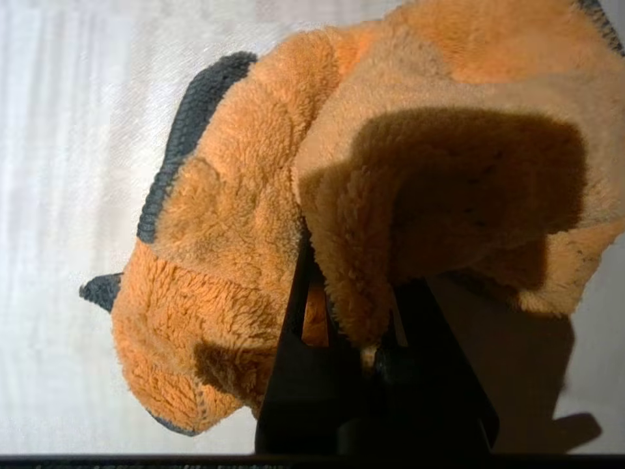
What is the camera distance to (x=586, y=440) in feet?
0.539

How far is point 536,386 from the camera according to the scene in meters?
0.161

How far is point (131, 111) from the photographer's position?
0.162m

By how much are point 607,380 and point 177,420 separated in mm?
161

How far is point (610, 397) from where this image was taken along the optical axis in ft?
0.532

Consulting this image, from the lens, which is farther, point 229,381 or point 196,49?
point 196,49

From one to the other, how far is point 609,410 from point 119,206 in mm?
210

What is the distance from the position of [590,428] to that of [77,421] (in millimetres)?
209

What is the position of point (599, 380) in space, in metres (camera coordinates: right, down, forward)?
(0.113, 0.058, 0.162)

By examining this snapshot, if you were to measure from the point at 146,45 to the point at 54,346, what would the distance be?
0.413 feet

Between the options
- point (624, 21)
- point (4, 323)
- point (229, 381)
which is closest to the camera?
point (229, 381)

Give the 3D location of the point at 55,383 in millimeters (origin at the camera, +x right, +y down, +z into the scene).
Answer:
(-107, 62, 175)

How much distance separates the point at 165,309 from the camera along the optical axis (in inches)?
4.60

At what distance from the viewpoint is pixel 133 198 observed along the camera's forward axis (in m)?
0.165

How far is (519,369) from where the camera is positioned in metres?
0.158

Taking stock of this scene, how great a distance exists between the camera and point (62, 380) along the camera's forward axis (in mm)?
174

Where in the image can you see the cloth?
(265, 215)

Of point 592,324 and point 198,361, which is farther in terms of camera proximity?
point 592,324
